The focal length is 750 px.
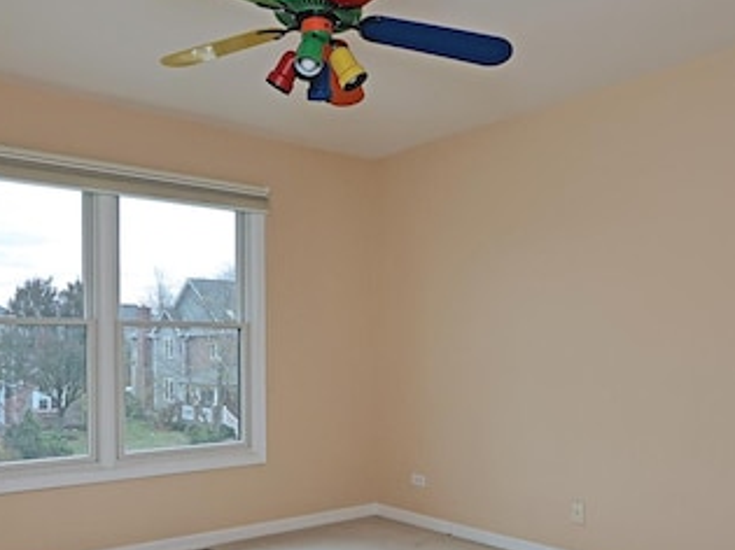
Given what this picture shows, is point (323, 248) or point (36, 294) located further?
point (323, 248)

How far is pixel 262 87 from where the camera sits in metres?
4.04

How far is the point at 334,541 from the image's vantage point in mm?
4511

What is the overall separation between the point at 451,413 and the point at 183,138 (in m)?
2.40

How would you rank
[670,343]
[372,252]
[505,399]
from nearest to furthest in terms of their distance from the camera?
1. [670,343]
2. [505,399]
3. [372,252]

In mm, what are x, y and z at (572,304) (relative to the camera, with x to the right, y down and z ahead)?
(1130, 173, 4182)

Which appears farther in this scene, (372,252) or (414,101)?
(372,252)

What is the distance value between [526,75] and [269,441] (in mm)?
2679

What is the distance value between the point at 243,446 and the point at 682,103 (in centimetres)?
320

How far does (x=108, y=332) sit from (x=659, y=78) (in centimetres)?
322

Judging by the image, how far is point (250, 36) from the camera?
2.58m

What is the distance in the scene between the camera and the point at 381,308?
5396 millimetres

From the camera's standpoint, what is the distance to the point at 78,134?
412 centimetres

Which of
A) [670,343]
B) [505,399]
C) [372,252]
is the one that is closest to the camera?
[670,343]

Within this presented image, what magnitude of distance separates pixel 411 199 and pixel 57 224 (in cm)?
232

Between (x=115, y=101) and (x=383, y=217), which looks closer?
(x=115, y=101)

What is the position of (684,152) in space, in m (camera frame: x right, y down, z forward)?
(1.53, -0.58, 3.77)

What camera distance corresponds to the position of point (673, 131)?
3815mm

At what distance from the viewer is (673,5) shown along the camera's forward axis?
3.18 m

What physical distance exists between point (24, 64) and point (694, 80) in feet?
10.5

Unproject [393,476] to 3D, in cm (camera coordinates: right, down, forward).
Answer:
(18, 144, 520)

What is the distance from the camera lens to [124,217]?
14.3ft

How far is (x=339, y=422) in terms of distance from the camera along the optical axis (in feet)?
16.9
